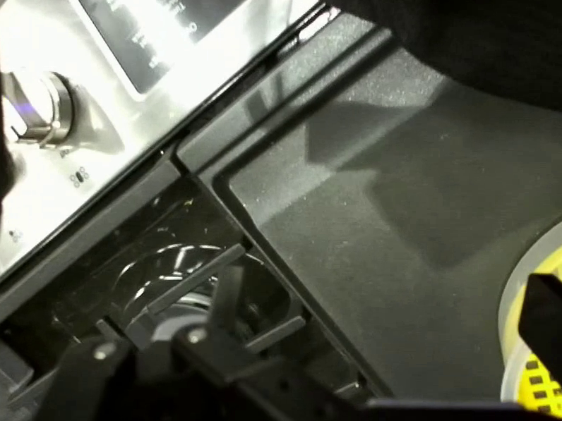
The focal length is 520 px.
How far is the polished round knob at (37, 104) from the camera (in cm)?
31.1
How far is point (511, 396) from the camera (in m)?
0.24
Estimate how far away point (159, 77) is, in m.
0.30
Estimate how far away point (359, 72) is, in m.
0.26
